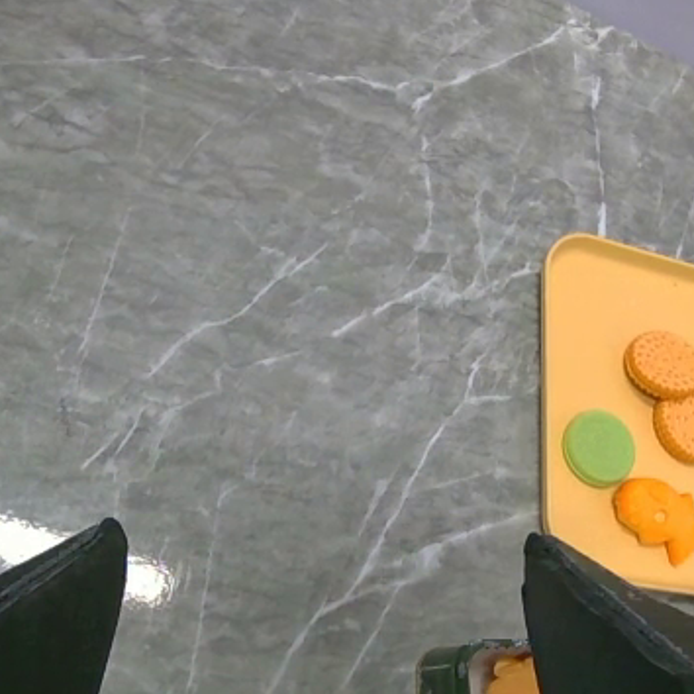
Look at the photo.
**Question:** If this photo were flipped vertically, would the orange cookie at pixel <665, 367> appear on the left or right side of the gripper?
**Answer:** right

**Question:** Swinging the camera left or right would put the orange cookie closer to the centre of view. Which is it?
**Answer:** right

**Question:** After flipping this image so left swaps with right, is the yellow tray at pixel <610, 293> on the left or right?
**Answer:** left

